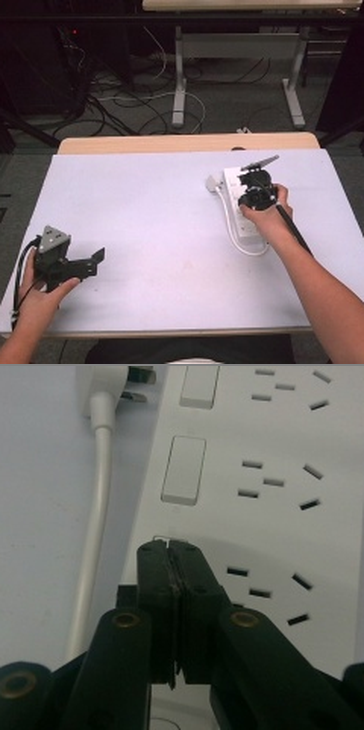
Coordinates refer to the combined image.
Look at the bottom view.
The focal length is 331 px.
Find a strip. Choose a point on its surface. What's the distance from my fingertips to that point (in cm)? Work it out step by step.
Where the fingertips would meet: at (163, 566), depth ≈ 11.2 cm
Strip: at (302, 441), depth ≈ 13.2 cm
Forward = object depth - fingertip depth = 13.2 - 11.2 = 2.0 cm
Right of the fingertips ≈ 5.8 cm
Down from the fingertips ≈ -4.9 cm
Straight-line distance = √(forward² + right² + down²) = √(2.0² + 5.8² + (-4.9)²) = 7.9 cm
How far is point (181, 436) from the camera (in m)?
0.138
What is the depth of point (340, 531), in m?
0.122
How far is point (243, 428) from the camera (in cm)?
13.6
